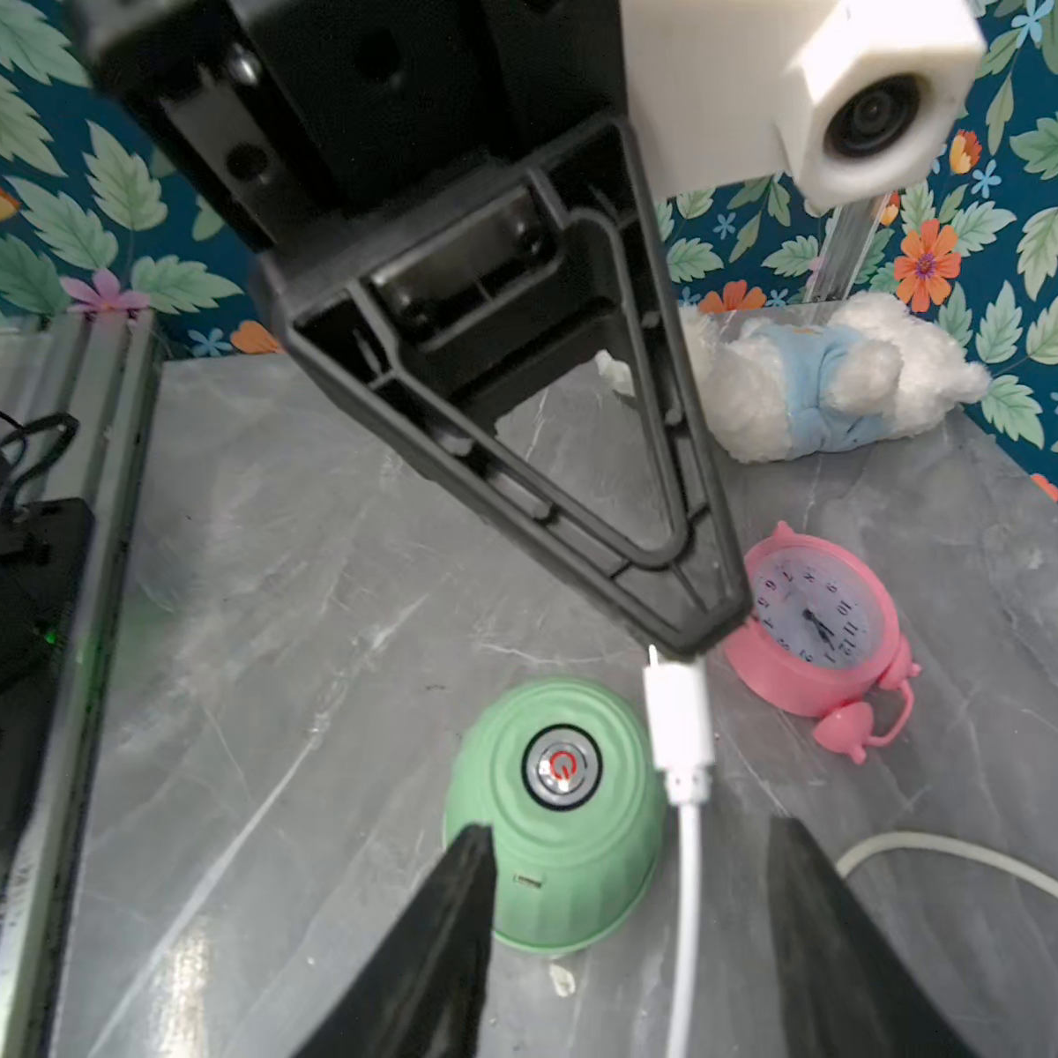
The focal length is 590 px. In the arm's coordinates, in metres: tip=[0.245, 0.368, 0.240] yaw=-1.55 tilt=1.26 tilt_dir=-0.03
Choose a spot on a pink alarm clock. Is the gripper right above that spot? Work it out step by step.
Pink alarm clock: at (819, 644)
Where the gripper would land: (538, 1045)
Gap right in the image ≈ 0.154 m
Gap up in the image ≈ 0.177 m
Image right, in the arm's axes = (cos(yaw), sin(yaw)) = (cos(-1.55), sin(-1.55)) = (0.021, -1.000)
Image up, in the arm's axes = (-sin(yaw), cos(yaw)) = (1.000, 0.021)
Move = gap right × image right + gap up × image up = 0.154 × (0.021, -1.000) + 0.177 × (1.000, 0.021) = (0.180, -0.150) m
New position = tip + move = (0.245, 0.368) + (0.180, -0.150) = (0.425, 0.218) m
Length of the move = √(0.180² + (-0.150)²) = 0.234 m
Lined up (within 0.02 m)? 0.234 ≥ 0.02, so no
